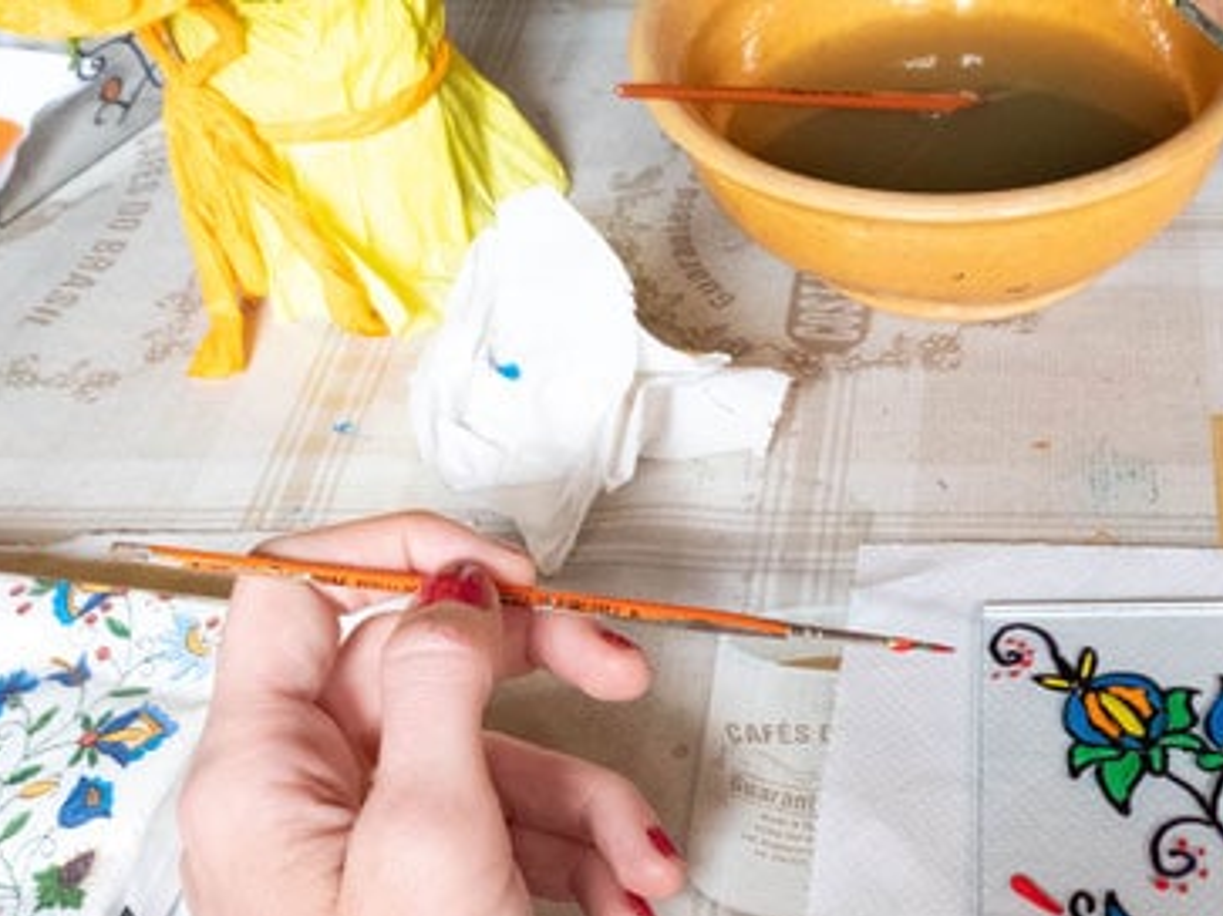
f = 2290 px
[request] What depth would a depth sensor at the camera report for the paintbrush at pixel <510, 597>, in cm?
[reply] Looks like 49 cm.
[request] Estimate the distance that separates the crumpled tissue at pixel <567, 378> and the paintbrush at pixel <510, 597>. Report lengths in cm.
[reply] roughly 11 cm
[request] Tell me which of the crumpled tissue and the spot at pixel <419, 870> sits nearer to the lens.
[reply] Should be the spot at pixel <419, 870>.
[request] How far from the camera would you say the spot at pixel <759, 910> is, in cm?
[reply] It's roughly 49 cm from the lens.
